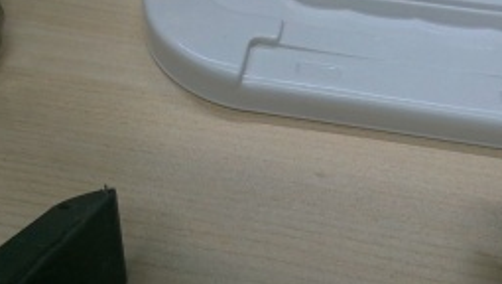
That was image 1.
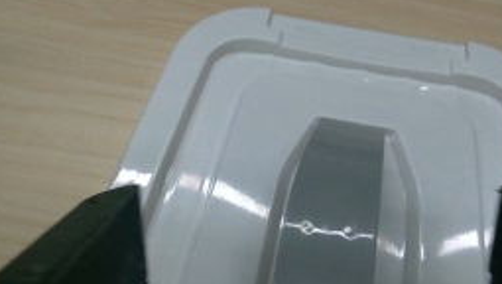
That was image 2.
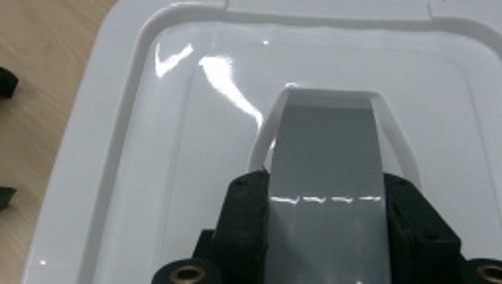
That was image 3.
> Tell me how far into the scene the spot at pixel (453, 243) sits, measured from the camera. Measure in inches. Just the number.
3
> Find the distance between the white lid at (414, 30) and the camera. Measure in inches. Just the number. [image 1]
5
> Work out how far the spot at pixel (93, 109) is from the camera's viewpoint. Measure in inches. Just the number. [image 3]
5
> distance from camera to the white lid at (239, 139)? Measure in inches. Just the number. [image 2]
7
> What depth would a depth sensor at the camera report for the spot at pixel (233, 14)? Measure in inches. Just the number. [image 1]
5
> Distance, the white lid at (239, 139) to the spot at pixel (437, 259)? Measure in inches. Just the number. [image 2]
3
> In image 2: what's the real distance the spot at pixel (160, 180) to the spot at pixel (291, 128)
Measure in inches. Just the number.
2
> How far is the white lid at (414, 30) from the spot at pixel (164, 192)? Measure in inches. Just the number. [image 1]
3
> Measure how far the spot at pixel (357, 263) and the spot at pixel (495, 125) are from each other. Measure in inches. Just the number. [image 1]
2
